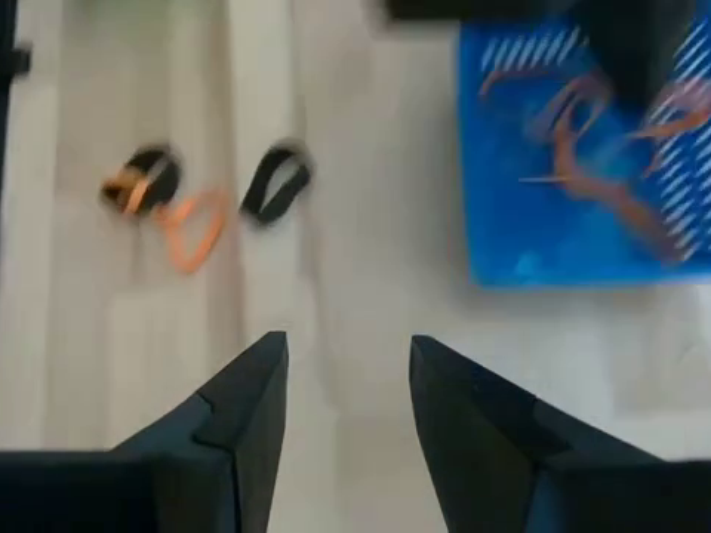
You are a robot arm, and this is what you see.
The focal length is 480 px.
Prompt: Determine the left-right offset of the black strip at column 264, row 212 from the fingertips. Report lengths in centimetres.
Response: 3.6 cm left.

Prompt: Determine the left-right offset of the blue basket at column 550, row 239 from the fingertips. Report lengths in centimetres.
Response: 11.9 cm right.

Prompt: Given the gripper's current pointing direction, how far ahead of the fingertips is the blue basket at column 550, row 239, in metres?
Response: Around 0.150 m.

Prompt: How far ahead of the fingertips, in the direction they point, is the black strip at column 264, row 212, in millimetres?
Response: Around 184 mm.

